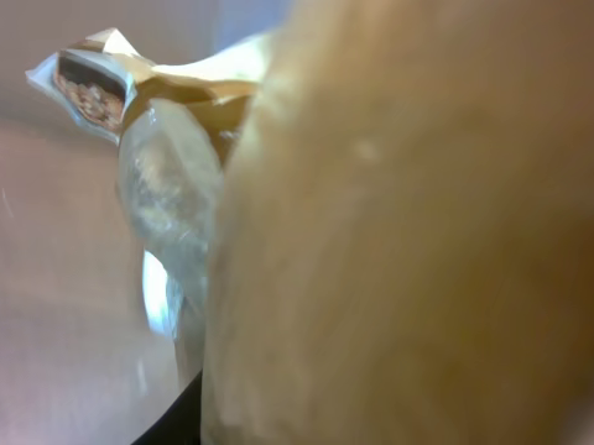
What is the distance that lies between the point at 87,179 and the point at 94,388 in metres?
0.195

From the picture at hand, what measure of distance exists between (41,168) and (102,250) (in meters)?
0.108

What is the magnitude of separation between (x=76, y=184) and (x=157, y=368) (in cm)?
19.4

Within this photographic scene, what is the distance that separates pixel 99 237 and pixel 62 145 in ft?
0.378

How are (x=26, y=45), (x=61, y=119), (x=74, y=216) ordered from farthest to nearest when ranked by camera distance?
1. (x=61, y=119)
2. (x=74, y=216)
3. (x=26, y=45)

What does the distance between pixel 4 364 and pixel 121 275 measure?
0.335 feet

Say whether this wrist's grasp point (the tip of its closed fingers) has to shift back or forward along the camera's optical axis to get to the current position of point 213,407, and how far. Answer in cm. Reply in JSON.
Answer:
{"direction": "back", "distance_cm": 2.9}

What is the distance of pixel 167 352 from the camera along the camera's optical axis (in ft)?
1.067

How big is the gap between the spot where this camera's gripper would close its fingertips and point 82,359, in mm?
280

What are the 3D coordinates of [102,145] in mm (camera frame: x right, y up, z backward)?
(-199, 79, -409)

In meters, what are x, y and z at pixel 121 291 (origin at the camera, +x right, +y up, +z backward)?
(-0.149, -0.058, -0.342)

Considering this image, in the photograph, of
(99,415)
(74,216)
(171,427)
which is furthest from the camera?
(74,216)

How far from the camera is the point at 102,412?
0.965ft

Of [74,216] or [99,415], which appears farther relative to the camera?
[74,216]

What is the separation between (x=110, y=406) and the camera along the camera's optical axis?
11.70 inches

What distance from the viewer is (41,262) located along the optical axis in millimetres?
339

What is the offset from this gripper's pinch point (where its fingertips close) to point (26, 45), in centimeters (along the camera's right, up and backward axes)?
(-21.7, 17.7, -22.4)

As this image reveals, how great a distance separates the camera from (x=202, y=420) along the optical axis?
6.1cm

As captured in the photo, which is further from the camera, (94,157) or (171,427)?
(94,157)

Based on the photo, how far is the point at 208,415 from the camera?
6.3 centimetres

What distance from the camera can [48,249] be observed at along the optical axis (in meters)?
0.346

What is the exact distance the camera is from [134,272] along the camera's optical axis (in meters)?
0.353

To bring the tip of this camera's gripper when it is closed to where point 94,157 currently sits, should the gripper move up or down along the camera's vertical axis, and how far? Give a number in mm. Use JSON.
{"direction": "up", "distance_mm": 100}

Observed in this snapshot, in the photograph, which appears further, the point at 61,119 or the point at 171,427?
the point at 61,119

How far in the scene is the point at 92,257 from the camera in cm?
35.0

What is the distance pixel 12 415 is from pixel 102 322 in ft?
0.269

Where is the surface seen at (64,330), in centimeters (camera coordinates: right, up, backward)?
(-18.3, -8.5, -31.6)
